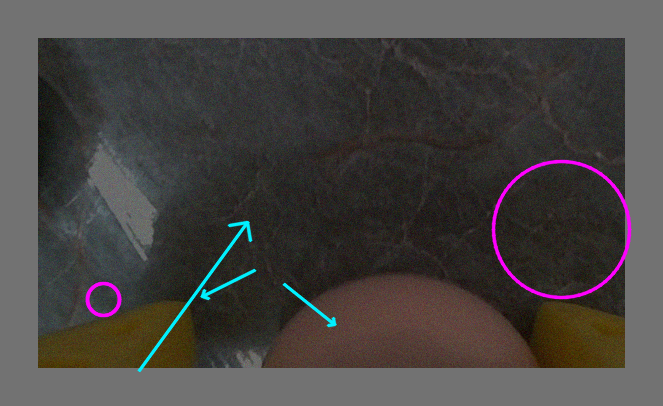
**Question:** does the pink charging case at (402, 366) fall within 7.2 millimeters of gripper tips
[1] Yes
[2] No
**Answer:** [2] No

